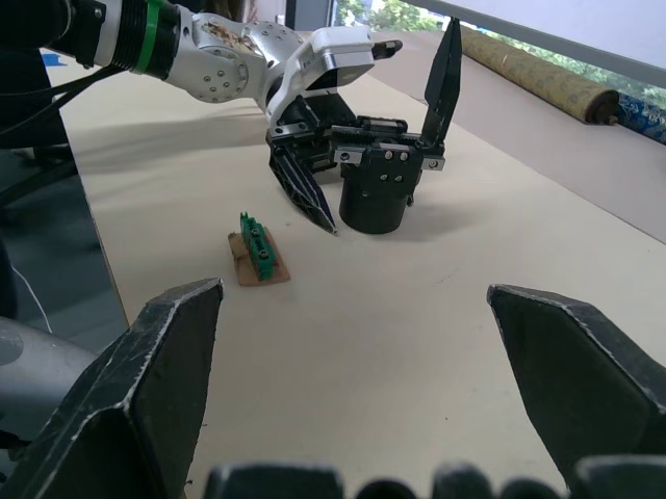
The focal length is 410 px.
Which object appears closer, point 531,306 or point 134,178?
point 531,306

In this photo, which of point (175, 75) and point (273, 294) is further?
point (175, 75)

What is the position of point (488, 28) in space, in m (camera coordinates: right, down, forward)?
(0.325, -0.464, 0.837)

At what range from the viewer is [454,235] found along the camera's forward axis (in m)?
0.29

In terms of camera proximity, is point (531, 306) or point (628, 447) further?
point (531, 306)

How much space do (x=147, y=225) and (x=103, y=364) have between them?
223 millimetres

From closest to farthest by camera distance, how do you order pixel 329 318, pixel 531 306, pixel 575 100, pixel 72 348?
pixel 531 306
pixel 329 318
pixel 72 348
pixel 575 100

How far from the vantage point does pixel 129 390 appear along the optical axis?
0.06m

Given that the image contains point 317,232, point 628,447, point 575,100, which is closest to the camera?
point 628,447

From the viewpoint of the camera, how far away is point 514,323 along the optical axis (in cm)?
9.2

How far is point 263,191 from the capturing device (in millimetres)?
311

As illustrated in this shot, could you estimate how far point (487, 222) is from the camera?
0.31 meters

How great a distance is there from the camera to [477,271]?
0.27 meters

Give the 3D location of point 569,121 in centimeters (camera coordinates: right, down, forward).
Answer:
(31.3, -17.1, 53.0)

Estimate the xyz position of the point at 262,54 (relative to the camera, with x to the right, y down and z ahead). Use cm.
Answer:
(-5.6, -15.6, 32.0)

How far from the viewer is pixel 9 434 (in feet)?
1.08

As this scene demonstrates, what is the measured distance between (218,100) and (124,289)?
0.19 meters

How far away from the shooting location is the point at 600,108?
0.50 meters

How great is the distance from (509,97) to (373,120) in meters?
0.41

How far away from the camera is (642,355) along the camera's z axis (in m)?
0.06

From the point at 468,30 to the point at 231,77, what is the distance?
0.54 meters

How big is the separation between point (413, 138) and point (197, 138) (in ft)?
0.68

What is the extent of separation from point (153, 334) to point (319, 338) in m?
0.15
